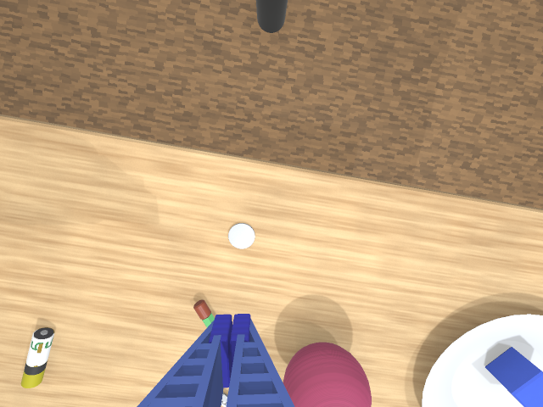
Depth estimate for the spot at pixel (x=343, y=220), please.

218 mm.

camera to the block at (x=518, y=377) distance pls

220 mm.

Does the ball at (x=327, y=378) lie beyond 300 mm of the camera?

No.

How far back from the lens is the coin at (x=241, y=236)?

216 mm.

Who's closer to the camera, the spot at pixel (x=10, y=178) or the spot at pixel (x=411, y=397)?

The spot at pixel (x=10, y=178).

